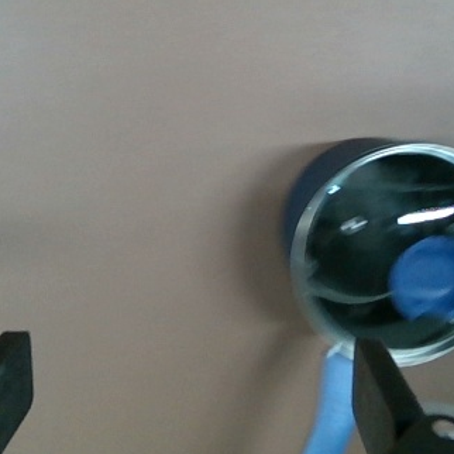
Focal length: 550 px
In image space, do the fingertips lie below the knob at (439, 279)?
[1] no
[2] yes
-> [2]
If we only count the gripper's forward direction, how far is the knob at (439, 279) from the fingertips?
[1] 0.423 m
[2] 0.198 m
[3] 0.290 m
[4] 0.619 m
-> [2]
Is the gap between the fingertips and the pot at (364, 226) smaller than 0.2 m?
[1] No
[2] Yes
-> [1]
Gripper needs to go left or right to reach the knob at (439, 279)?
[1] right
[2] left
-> [1]
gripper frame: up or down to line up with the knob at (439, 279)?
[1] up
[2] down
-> [2]
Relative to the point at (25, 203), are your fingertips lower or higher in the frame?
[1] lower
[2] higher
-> [1]
